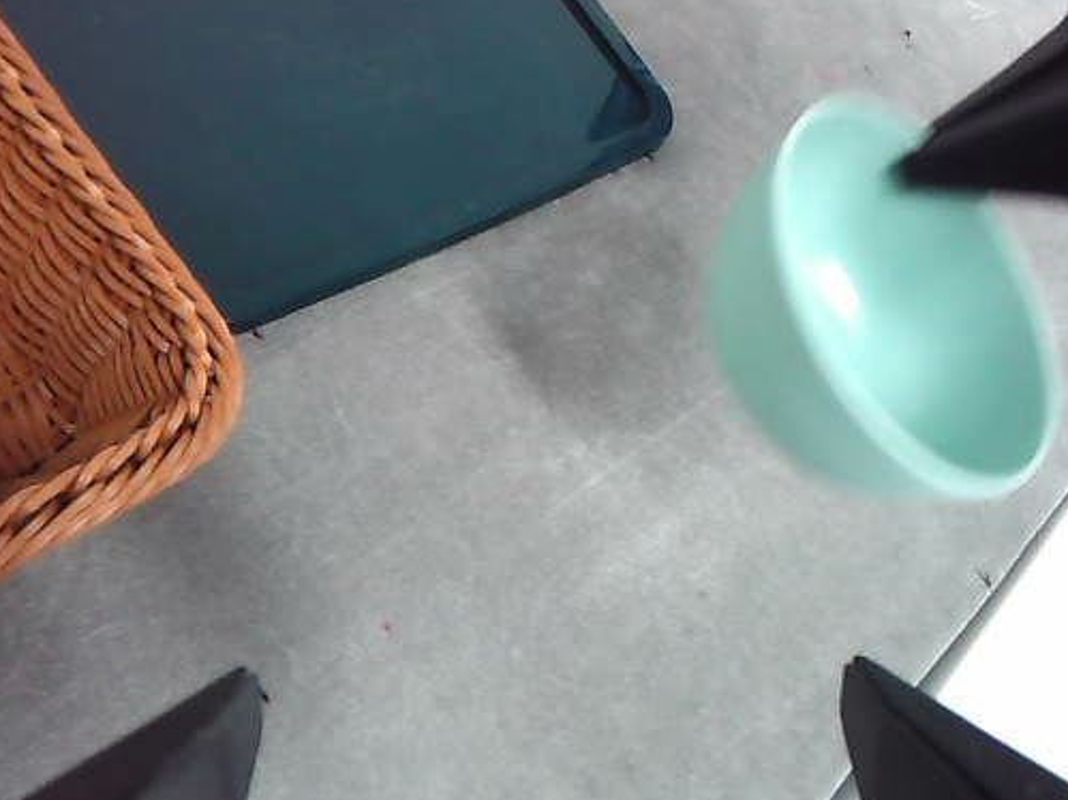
### Looking at the bowl, how wide is it? Give it in m. Roughly is fine.
Somewhere near 0.11 m.

### How far off is the bowl from whoever took this picture? Give it in m. Roughly is fine.
Looks like 0.33 m.

### The wicker basket — depth? Give it in m. Roughly is fine.
Around 0.28 m.

